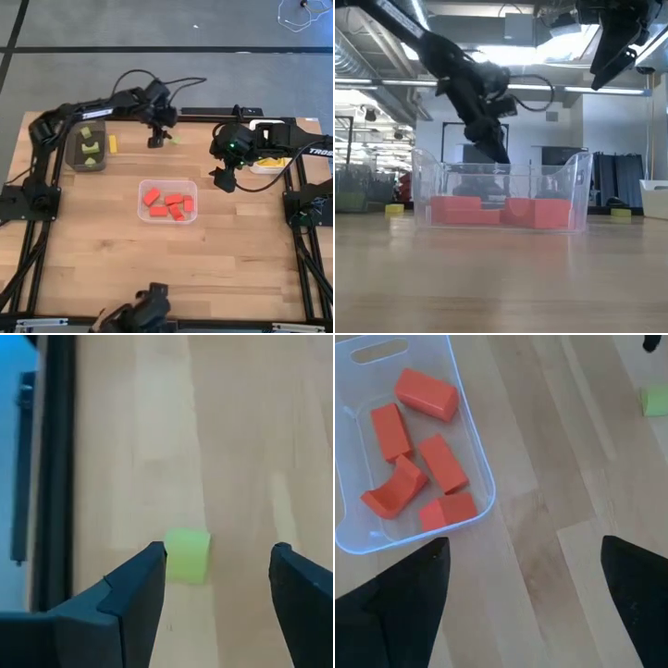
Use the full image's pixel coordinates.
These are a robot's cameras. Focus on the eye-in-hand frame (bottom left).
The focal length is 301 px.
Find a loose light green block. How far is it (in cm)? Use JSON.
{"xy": [188, 555], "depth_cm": 20.5}
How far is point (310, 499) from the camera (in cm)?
20.9
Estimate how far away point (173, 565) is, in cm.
20.5
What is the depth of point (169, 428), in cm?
23.9
